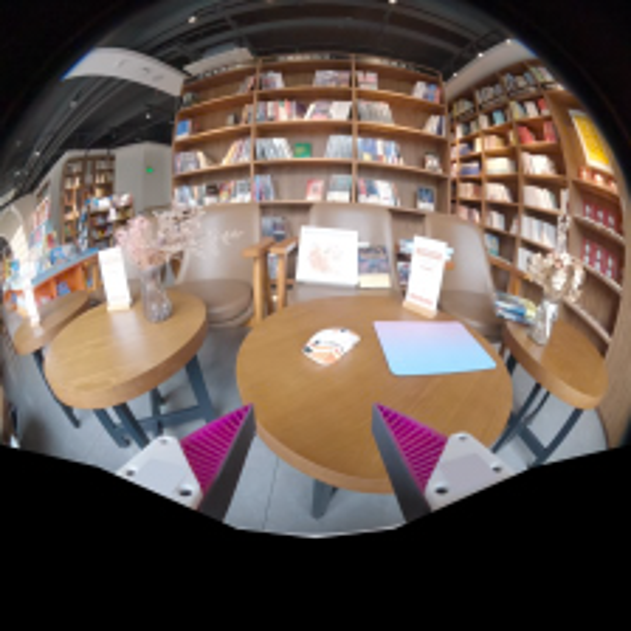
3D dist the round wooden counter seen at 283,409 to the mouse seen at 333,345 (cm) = 16.2
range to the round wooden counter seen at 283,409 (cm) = 34.9
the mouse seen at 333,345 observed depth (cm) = 45.9
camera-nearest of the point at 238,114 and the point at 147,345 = point at 147,345
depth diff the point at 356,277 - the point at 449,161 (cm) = -45.2
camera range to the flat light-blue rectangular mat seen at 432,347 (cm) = 50.2
